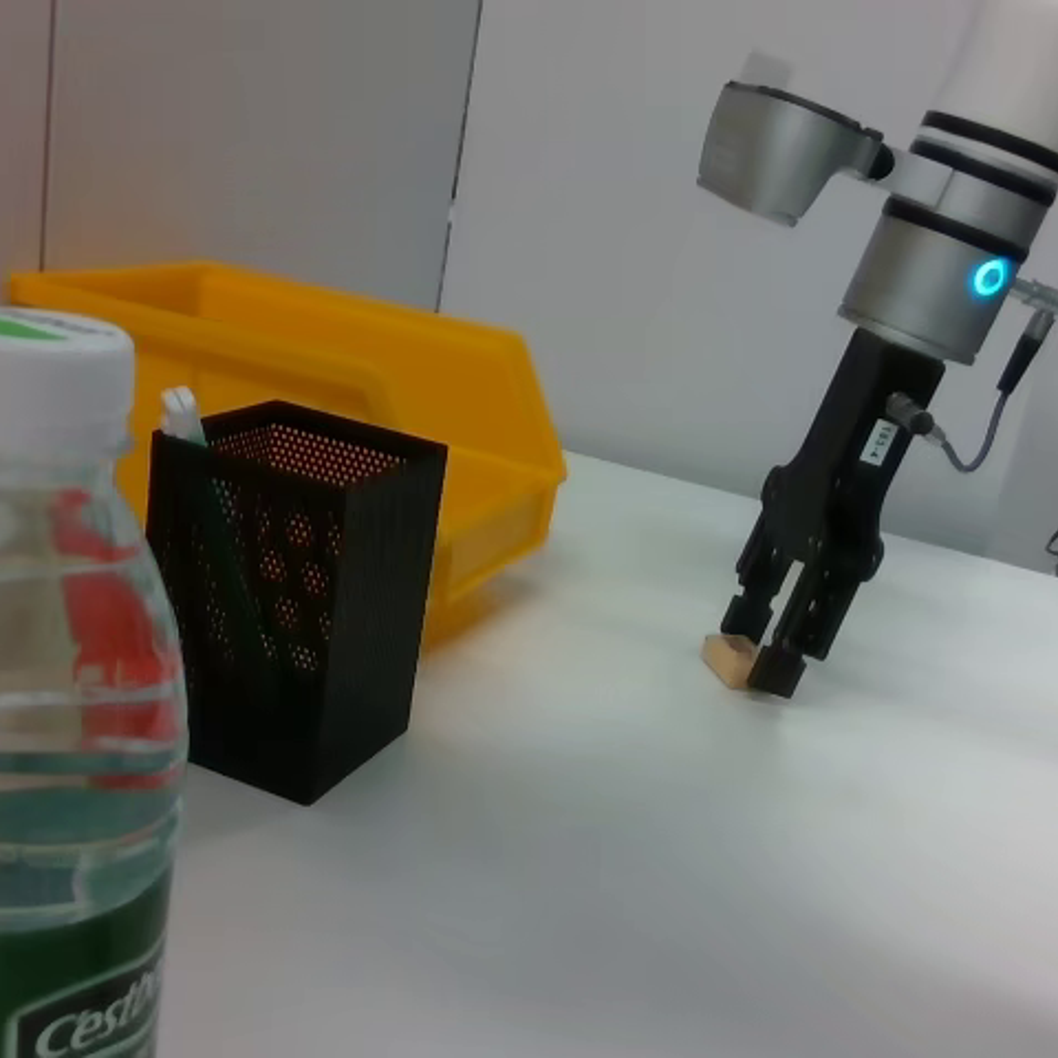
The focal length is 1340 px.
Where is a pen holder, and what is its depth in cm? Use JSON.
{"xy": [292, 530], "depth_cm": 40.9}
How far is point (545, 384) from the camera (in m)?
0.960
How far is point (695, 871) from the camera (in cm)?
43.1
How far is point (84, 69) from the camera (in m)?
0.583
